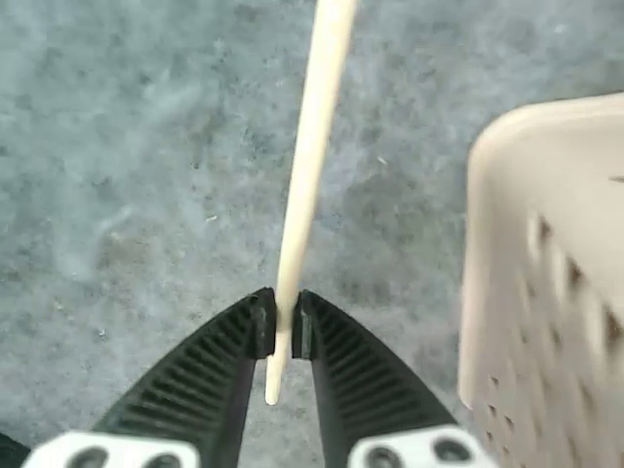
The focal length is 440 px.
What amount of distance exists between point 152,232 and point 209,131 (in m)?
0.047

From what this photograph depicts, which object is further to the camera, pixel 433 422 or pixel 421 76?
pixel 421 76

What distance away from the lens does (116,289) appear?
0.176 metres

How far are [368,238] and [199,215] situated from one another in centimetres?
6.1

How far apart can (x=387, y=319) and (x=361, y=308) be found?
12 millimetres

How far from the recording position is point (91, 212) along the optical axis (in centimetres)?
15.8

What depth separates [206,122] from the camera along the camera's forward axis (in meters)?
0.139

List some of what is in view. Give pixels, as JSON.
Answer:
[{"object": "basket", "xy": [546, 245]}]

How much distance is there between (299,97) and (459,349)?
4.83 inches

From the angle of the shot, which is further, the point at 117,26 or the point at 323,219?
the point at 323,219

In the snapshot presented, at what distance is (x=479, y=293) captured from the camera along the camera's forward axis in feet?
0.549

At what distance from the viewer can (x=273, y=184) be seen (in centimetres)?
15.0

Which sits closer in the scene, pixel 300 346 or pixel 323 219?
pixel 300 346

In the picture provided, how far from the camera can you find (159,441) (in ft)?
0.247

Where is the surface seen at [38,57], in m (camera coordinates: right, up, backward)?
(-0.084, 0.053, -0.131)

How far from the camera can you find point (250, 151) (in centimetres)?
14.4

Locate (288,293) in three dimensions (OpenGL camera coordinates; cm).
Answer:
(-1.0, -1.7, -12.8)

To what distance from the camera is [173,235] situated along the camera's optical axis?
16.2 centimetres
